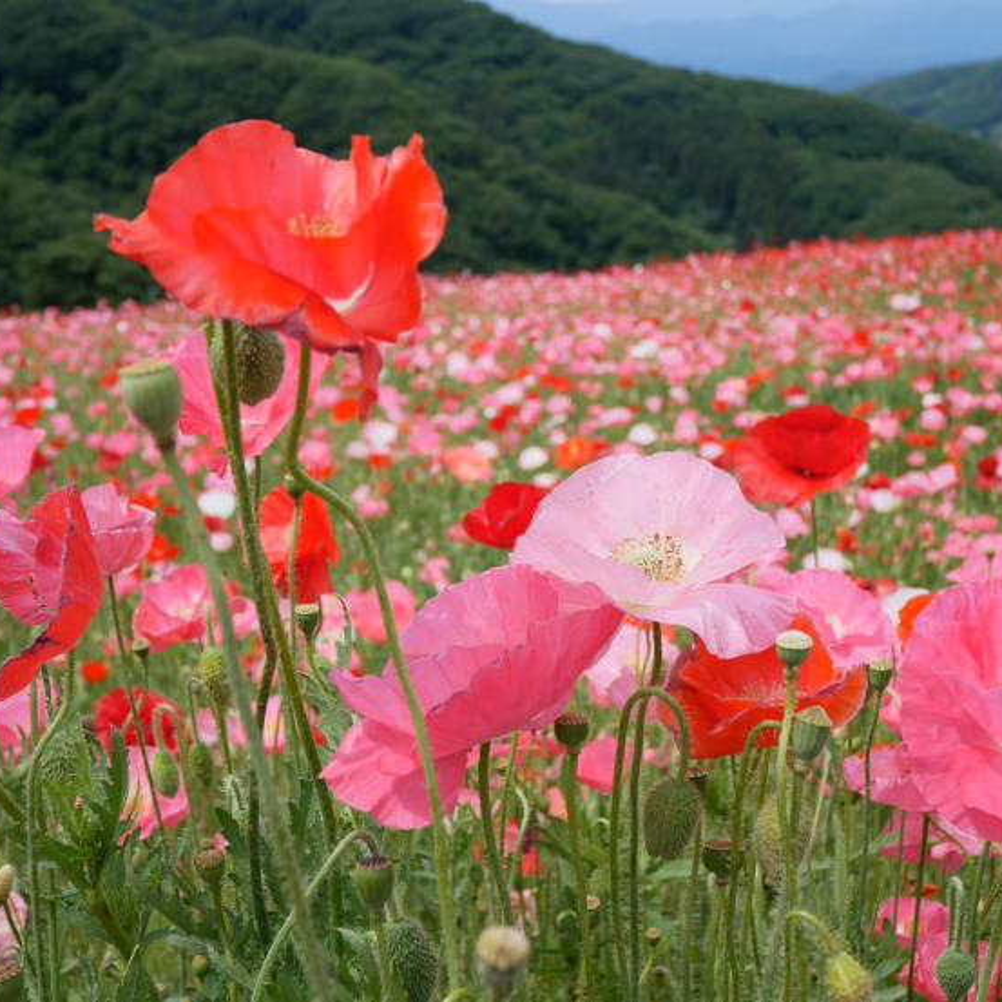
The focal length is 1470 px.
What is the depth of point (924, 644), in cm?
38.4
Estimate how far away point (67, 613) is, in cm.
40.7
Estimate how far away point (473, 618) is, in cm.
38.9
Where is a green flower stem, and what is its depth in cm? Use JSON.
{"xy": [394, 649], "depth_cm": 32.5}
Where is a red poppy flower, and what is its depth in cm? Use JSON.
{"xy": [290, 234], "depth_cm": 34.1}
